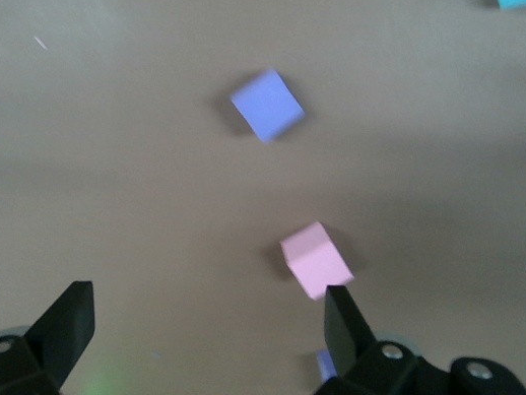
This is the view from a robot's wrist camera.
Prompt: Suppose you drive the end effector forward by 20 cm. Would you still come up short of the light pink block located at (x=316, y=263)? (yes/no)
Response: Yes.

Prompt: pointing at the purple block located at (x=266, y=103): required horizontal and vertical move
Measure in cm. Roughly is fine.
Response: Right by 5 cm; up by 10 cm.

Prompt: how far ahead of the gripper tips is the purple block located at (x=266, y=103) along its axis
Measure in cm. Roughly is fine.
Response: About 30 cm.

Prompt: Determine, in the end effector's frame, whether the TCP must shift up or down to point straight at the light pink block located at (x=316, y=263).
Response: Down.

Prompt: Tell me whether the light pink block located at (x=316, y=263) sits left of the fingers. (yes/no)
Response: No.

